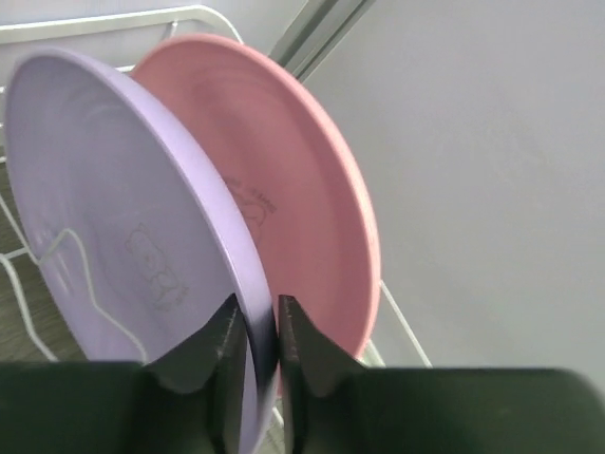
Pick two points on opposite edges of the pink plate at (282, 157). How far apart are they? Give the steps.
Physical size ≈ 14.8 cm
Opposite edges: (193, 35), (372, 324)
Apparent size = √((372 − 193)² + (324 − 35)²) = 340 px
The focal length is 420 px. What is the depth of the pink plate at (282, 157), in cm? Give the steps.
Distance = focal length × physical size / apparent size = 420 × 14.8 / 340 = 18.3 cm
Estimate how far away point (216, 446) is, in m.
0.068
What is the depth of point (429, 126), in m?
0.320
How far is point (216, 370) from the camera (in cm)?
7.9
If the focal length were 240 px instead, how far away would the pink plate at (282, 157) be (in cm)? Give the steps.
Distance = focal length × physical size / apparent size = 240 × 14.8 / 340 = 10.4 cm
